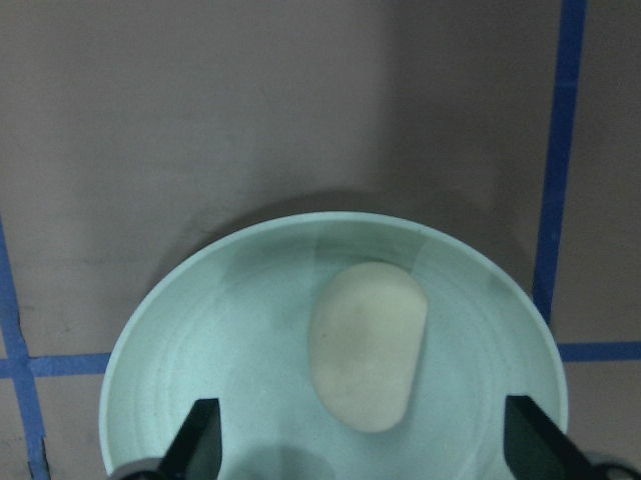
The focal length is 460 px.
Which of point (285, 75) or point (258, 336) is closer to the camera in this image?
point (285, 75)

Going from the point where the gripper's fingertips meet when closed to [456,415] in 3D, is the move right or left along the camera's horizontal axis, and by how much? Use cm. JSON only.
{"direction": "right", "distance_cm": 5.1}

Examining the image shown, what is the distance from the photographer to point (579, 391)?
0.738 ft

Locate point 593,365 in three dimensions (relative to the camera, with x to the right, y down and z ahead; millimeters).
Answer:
(129, 61, 222)

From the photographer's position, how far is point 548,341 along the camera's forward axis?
0.612ft

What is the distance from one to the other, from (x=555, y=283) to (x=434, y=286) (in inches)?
2.29

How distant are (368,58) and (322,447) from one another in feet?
0.586

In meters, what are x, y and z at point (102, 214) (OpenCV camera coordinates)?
(-0.094, -0.010, 0.196)

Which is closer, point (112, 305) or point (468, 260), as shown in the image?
point (468, 260)

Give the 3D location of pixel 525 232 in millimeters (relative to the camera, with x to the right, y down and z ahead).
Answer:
(88, -3, 204)

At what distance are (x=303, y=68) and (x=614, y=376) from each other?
20.4 cm

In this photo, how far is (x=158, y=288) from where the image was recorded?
0.585 feet

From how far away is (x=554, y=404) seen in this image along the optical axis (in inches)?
7.84

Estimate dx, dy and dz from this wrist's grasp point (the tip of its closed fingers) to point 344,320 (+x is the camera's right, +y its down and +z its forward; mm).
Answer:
(-5, -28, 11)

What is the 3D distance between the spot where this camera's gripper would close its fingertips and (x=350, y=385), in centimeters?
1.4

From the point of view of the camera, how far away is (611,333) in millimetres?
217

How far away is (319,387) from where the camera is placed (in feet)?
0.582

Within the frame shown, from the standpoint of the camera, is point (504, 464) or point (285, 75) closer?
point (285, 75)

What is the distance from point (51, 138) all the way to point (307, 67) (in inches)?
4.25

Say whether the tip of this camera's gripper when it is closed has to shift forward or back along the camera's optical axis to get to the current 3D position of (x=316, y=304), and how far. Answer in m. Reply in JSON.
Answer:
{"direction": "forward", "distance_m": 0.026}

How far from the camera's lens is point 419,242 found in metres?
0.182

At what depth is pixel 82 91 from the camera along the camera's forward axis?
0.603ft

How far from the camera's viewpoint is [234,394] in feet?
0.705

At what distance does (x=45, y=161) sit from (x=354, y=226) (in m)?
0.129

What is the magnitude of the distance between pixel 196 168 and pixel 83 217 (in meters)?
0.053
